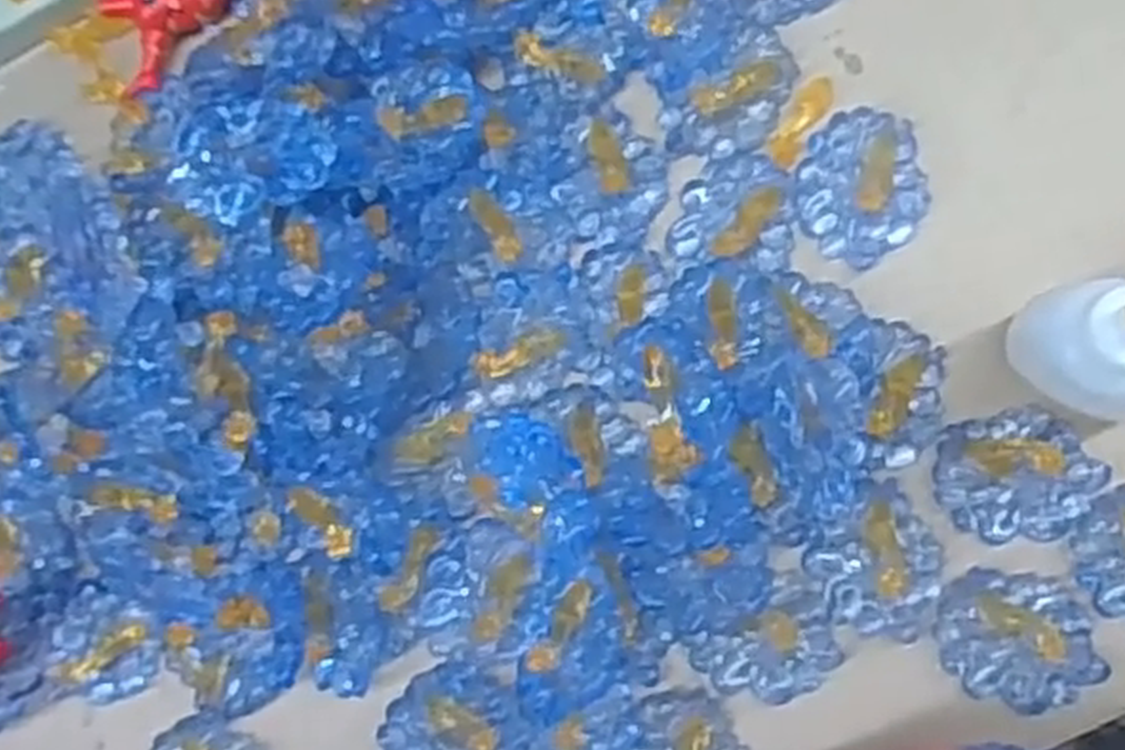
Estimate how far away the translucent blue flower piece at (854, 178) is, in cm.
28.1
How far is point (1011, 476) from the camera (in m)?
0.265
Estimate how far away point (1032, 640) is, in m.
0.267
